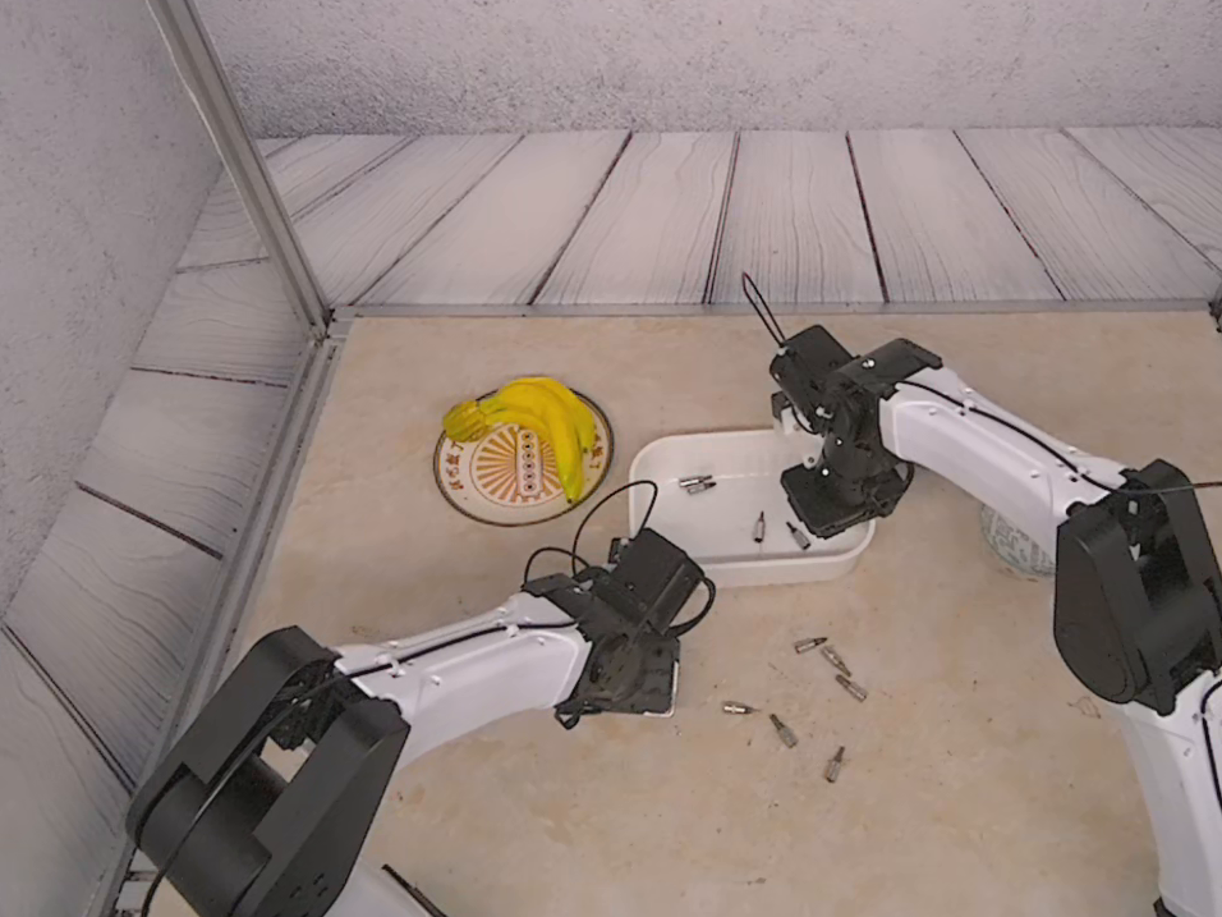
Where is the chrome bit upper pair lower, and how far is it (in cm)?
(855, 689), 90.3 cm
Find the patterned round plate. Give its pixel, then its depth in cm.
(508, 476), 106.4 cm
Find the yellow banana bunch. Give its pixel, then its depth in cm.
(568, 425), 103.3 cm
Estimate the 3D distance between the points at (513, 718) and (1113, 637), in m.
0.36
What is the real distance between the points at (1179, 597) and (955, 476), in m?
0.16
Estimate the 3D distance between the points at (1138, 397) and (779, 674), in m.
0.56
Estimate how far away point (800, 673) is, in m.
0.92
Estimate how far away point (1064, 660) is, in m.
0.62
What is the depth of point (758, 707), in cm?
90.0
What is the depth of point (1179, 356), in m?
1.19
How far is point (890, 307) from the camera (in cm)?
127.4
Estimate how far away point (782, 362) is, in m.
0.83
